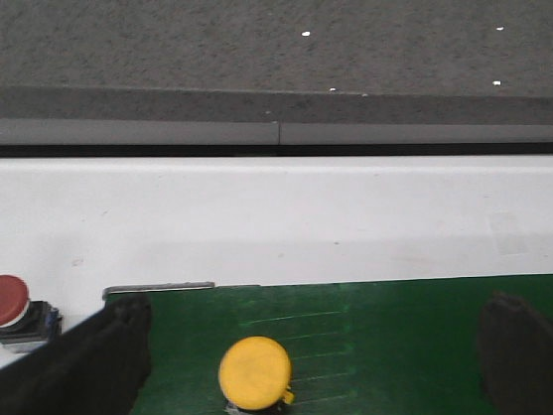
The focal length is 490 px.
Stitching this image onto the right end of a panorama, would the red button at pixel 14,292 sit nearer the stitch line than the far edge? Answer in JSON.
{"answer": "yes"}
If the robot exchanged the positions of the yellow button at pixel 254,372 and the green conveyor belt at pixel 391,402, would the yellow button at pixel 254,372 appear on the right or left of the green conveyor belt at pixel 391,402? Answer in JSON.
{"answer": "right"}
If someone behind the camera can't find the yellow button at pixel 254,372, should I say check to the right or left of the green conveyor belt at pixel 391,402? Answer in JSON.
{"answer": "left"}
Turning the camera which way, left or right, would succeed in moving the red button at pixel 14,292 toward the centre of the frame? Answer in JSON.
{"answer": "left"}
